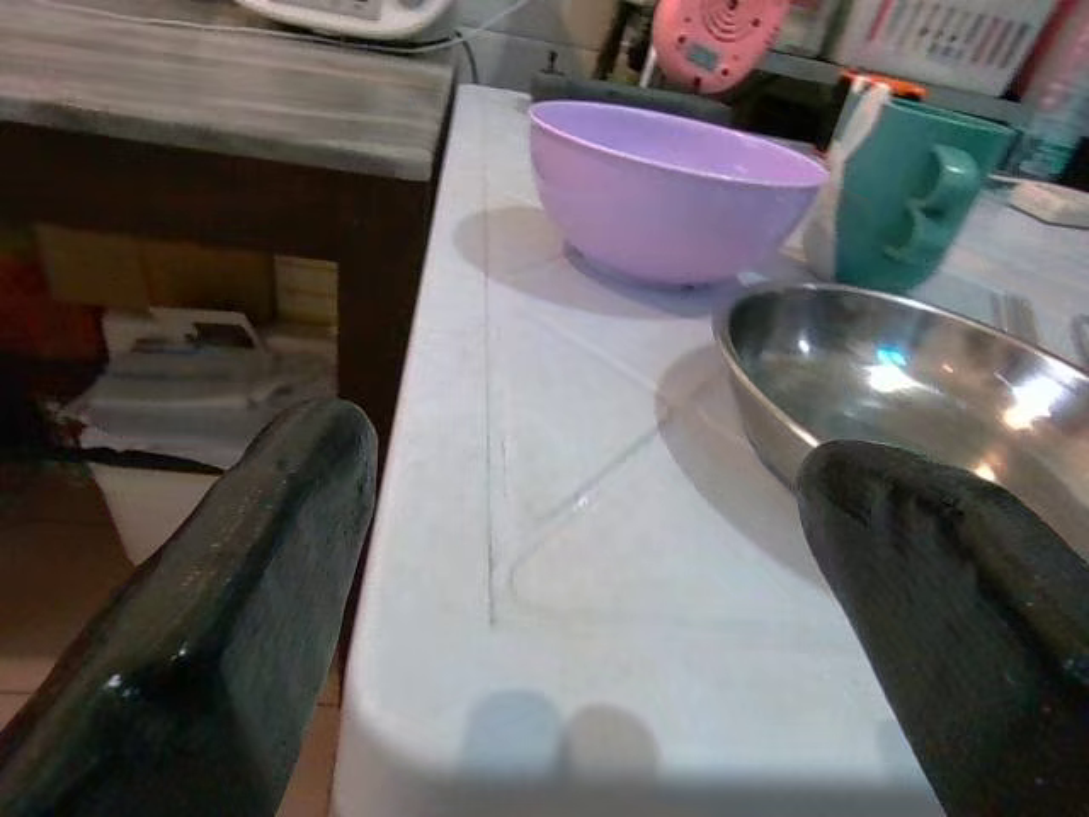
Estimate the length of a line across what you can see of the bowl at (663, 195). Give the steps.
True size ≈ 12.0 cm
Opposite edges: (530, 149), (787, 239)
Size in pixels = √((787 - 530)² + (239 - 149)²) = 272 px
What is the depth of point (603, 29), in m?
1.016
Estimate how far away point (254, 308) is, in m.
1.013
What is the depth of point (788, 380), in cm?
26.1
